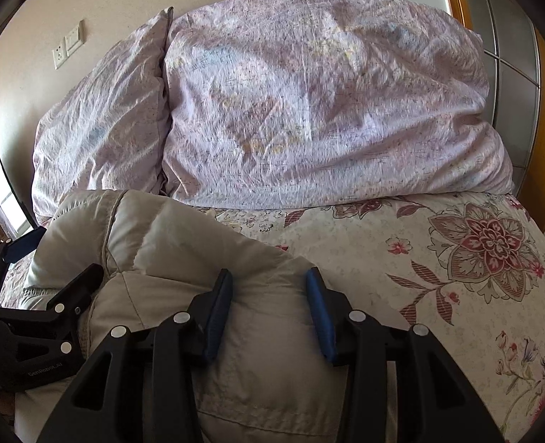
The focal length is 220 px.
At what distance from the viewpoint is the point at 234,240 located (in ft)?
0.424

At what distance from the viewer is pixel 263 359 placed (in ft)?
0.275

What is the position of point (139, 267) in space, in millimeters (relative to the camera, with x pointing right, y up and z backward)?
(-77, -26, -108)

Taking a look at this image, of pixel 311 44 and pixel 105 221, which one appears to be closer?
pixel 105 221

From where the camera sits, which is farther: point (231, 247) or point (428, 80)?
point (428, 80)

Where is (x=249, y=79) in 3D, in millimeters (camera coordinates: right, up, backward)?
(-27, 167, -216)

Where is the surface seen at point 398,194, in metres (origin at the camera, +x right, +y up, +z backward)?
(0.148, 0.032, -0.224)

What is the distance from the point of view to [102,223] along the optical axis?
122mm

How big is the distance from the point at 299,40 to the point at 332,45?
1.53 inches

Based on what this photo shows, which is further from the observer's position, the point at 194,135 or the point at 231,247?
the point at 194,135

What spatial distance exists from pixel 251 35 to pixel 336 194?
230 mm

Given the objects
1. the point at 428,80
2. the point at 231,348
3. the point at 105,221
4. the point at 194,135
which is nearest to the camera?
the point at 231,348

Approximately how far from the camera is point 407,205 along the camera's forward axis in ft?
0.743

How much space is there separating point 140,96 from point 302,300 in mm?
357

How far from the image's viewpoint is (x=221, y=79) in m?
0.232

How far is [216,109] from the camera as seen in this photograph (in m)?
0.242

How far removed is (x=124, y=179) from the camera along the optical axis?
0.917ft

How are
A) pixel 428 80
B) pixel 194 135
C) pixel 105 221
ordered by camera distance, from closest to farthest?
pixel 105 221, pixel 428 80, pixel 194 135

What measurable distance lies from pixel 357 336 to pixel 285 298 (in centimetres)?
5.6

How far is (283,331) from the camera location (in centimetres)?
9.9

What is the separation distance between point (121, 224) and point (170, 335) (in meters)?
0.093

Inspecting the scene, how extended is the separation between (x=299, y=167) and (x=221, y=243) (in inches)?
5.94

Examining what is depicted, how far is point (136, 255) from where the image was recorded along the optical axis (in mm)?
112
